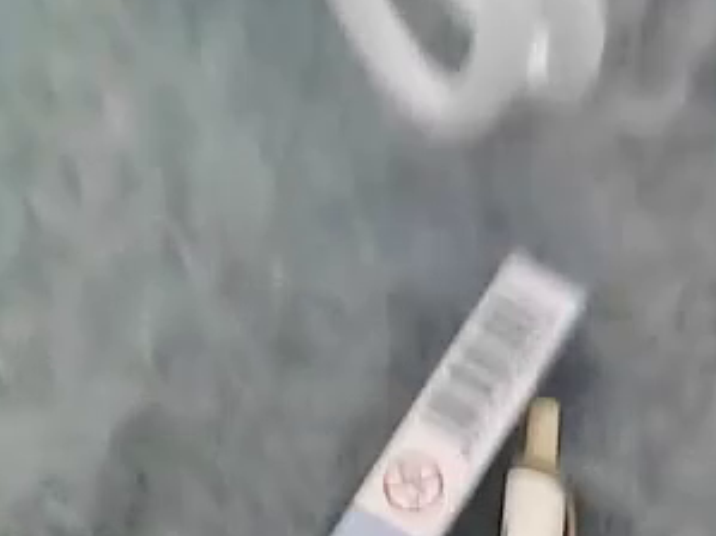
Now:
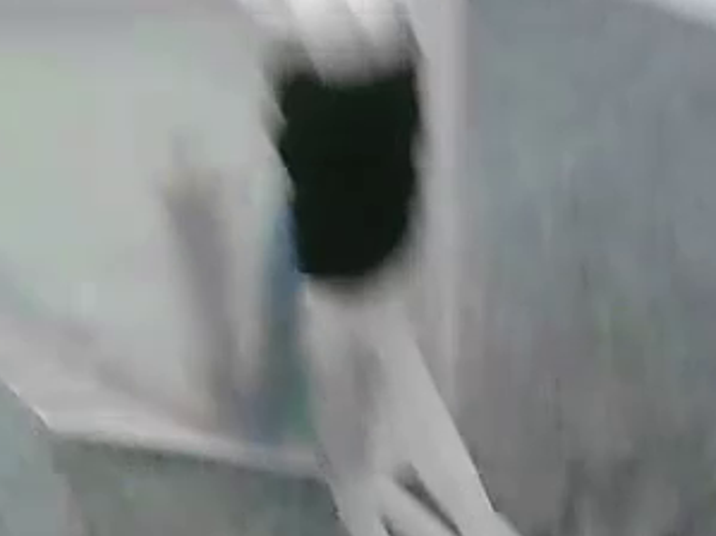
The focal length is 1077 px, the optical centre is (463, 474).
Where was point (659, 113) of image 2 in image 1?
out of view
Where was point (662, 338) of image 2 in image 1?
out of view
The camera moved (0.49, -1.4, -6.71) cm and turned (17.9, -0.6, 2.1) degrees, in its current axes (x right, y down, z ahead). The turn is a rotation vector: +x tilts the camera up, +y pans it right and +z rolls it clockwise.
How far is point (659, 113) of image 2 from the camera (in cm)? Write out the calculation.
Match in image 1: out of view, so can't triangulate
Depth: about 36.5 cm
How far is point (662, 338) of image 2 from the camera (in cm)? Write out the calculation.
Match in image 1: out of view, so can't triangulate
Depth: about 31.5 cm
